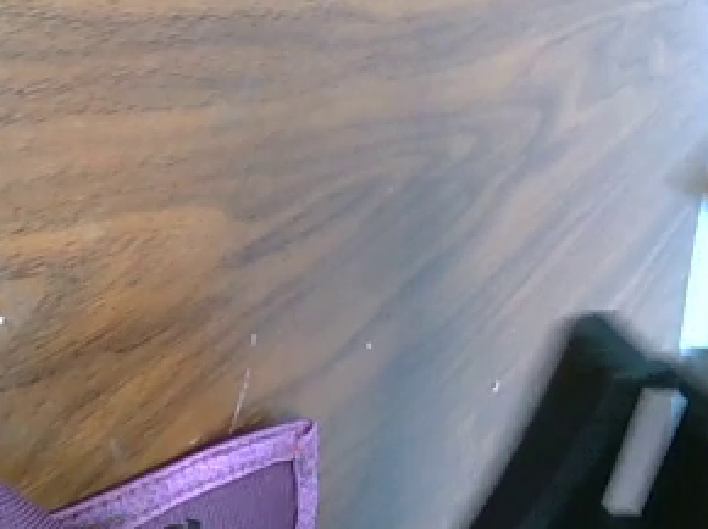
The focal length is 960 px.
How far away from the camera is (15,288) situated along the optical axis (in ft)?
0.425

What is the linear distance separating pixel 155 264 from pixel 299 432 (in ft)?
0.200

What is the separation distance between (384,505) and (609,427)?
0.087 meters

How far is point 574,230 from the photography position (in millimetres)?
383

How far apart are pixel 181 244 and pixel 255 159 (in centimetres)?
2.6

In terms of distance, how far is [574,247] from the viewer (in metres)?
0.387

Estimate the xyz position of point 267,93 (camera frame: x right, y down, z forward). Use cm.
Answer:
(-1.6, -3.1, 18.0)

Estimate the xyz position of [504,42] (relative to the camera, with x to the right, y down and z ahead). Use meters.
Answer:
(0.042, -0.062, 0.285)

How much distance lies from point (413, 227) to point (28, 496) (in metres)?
0.136

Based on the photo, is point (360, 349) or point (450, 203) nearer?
point (360, 349)

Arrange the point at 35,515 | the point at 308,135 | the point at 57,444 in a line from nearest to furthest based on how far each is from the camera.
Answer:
the point at 35,515 → the point at 57,444 → the point at 308,135

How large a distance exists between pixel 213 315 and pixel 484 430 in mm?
171

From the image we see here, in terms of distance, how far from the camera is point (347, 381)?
8.91 inches

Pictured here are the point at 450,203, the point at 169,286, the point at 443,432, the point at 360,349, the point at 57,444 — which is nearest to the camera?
the point at 57,444

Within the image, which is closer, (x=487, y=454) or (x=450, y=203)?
(x=450, y=203)

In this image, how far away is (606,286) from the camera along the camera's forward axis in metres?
0.446

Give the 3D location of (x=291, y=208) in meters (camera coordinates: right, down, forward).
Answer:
(-0.013, -0.011, 0.193)

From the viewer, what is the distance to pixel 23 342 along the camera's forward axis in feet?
0.433

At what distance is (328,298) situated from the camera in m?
0.212

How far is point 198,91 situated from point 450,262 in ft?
0.410

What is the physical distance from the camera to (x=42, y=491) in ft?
0.453

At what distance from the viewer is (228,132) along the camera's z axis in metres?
0.170
